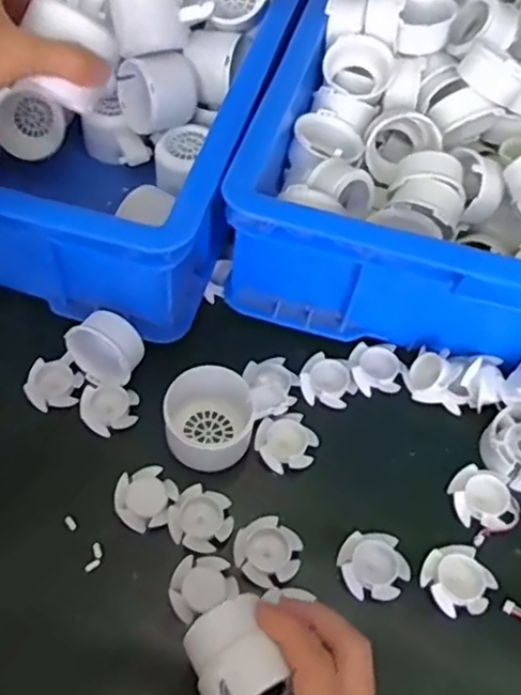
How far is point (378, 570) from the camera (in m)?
0.408
